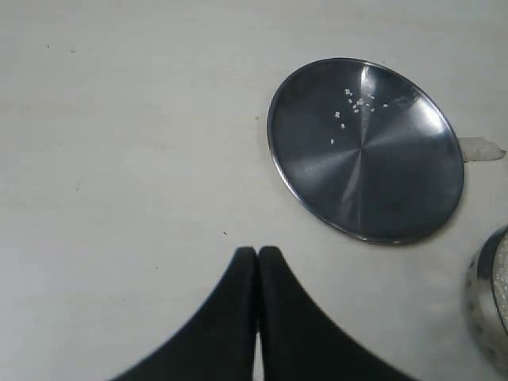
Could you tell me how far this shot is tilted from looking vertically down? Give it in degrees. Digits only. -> 27
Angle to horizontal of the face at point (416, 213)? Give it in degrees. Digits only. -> 8
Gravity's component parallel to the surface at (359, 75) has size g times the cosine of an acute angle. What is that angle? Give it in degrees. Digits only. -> 70
